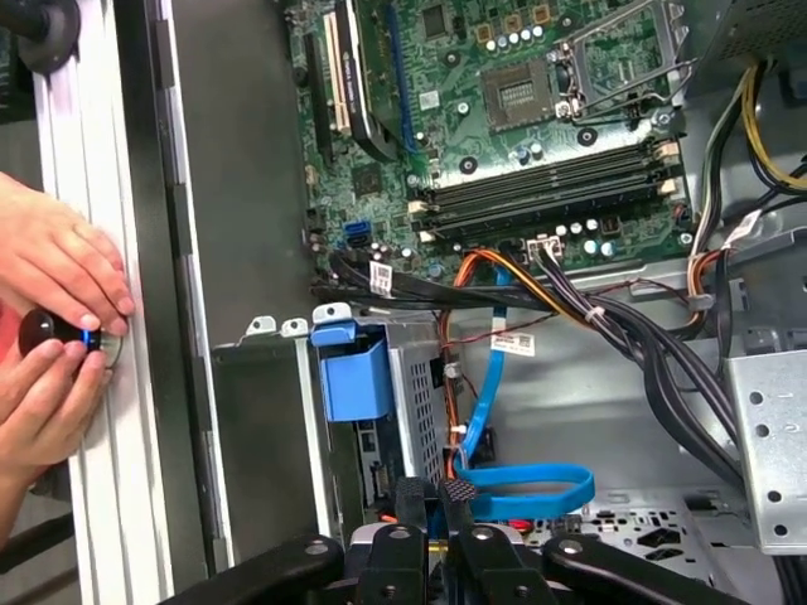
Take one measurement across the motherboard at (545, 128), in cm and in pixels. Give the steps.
True size ~ 25.2 cm
Edge pixels: (303, 146), (679, 119)
Size in the image = sqrt((679 - 303)**2 + (146 - 119)**2) = 377 px
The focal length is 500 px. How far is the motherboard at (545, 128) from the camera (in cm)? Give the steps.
Distance from the camera = focal length * true size / size in the image = 500 * 25.2 / 377 = 33.4 cm
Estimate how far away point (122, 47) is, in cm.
22.4
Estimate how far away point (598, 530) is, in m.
0.285
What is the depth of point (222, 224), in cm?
24.8
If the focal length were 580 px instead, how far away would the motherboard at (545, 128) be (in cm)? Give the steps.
Distance from the camera = focal length * true size / size in the image = 580 * 25.2 / 377 = 38.8 cm
